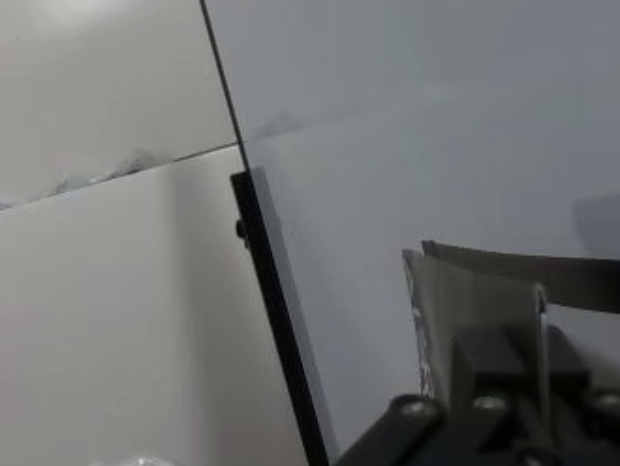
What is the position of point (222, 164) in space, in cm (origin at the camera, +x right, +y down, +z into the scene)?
(-9.1, -7.2, 118.9)

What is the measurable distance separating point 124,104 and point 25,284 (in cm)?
27.5

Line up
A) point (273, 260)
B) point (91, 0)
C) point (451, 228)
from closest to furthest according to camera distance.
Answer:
point (451, 228), point (273, 260), point (91, 0)

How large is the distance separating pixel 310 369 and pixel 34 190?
47.4 cm

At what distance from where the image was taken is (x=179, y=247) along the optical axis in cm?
117.0

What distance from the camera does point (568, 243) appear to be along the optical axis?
0.38m

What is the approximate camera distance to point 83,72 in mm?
1326

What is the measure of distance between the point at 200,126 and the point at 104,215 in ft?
0.67

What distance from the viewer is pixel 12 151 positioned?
4.286 feet

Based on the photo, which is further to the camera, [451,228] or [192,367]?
[192,367]

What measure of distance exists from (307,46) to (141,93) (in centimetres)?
71.1

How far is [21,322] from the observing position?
1149mm

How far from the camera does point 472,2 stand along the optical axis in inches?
15.78

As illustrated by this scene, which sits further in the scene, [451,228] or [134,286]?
[134,286]

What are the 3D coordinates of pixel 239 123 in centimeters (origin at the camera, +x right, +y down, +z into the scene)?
(-6.0, -9.3, 96.0)

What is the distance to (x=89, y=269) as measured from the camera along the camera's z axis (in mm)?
1161

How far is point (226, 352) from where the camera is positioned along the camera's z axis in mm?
1159

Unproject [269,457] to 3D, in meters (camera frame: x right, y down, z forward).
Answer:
(-0.041, 0.223, 1.150)

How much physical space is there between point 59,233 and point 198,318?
16.9cm

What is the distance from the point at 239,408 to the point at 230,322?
0.09 meters

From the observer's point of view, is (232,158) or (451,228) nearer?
(451,228)

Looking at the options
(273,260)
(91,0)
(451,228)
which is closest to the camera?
(451,228)

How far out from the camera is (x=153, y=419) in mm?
1144
